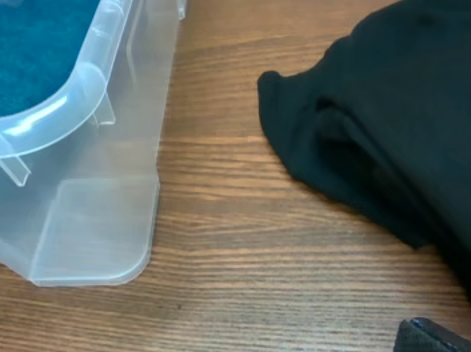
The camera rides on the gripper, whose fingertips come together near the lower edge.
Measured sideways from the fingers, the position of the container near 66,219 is 0.062 m to the left.
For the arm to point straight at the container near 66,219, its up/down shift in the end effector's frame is 0.034 m down.
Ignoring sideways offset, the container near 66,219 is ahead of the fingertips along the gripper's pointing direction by 0.115 m.
